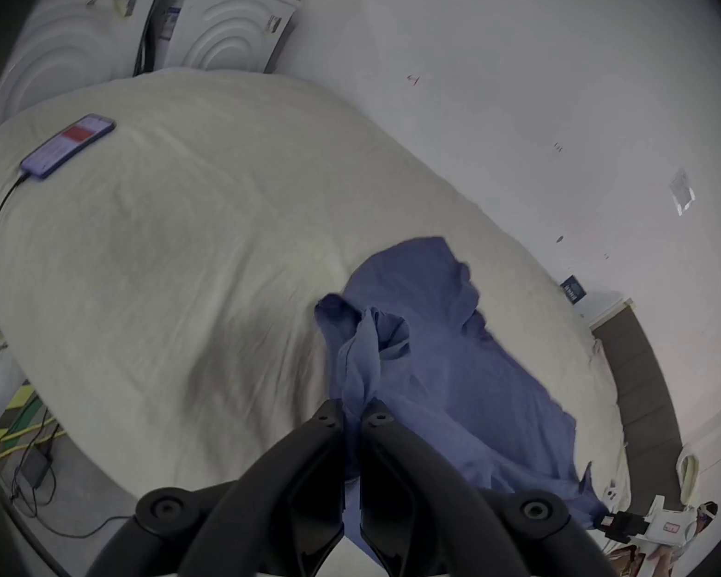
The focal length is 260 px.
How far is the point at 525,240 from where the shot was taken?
108.5 centimetres

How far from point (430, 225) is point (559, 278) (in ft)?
3.46

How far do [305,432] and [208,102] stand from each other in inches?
23.85

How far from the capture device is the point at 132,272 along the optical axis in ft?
0.59

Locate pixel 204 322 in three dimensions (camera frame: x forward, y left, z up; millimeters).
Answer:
(198, 134, -29)

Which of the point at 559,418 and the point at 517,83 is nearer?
the point at 559,418

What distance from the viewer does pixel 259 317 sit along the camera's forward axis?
0.759ft

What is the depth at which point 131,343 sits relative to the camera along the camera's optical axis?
0.15 m

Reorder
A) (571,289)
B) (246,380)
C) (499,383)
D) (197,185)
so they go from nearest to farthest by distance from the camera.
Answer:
(246,380), (197,185), (499,383), (571,289)

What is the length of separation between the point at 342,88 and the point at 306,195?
0.94 metres

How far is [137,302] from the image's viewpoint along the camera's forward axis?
17.0 cm

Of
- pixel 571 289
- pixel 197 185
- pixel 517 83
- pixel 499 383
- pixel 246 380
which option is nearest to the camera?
pixel 246 380

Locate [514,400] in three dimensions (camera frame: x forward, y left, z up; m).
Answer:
(0.363, -0.258, -0.185)

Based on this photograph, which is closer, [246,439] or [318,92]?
[246,439]

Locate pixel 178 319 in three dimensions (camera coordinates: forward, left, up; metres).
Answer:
(0.186, 0.154, -0.026)

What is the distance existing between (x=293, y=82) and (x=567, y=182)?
1206 millimetres

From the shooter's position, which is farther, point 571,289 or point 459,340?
point 571,289

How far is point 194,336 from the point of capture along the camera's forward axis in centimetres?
18.7

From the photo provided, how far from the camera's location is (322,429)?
0.270ft

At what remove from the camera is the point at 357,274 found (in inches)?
13.09

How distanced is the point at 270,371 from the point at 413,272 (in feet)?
0.86

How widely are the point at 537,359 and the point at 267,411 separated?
582mm

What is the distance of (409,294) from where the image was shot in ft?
1.18
